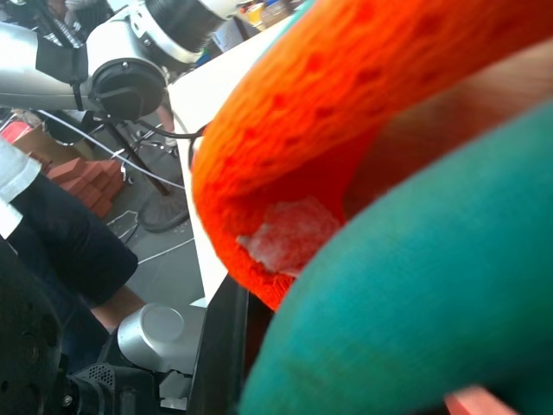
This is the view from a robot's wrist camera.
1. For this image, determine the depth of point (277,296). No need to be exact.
Approximately 62 mm
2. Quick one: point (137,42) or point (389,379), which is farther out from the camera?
Point (137,42)
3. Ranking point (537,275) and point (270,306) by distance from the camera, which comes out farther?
Point (270,306)
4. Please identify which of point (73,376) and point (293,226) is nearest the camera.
Point (293,226)
